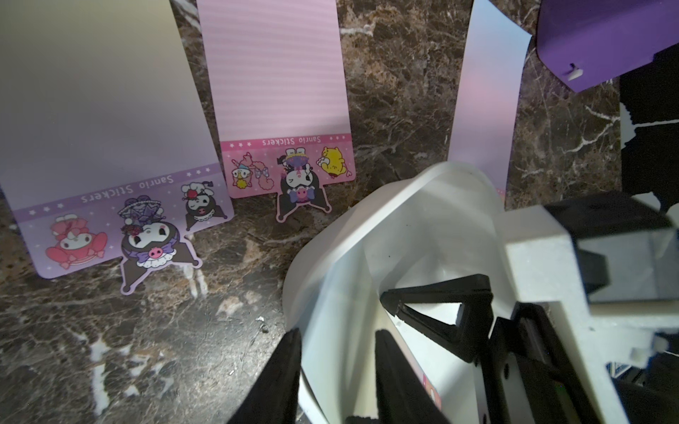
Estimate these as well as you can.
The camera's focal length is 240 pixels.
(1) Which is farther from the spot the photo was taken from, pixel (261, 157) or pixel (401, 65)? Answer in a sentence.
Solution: Between pixel (401, 65) and pixel (261, 157), the one that lies farther from the camera is pixel (401, 65).
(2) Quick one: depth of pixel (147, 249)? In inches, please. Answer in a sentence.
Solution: The range from the camera to pixel (147, 249) is 5.3 inches.
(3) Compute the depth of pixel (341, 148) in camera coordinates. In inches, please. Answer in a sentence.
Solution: The camera's distance to pixel (341, 148) comes out to 7.2 inches.
